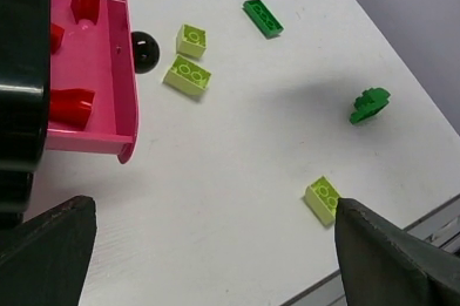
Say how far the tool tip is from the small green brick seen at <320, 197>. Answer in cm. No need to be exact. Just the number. 40
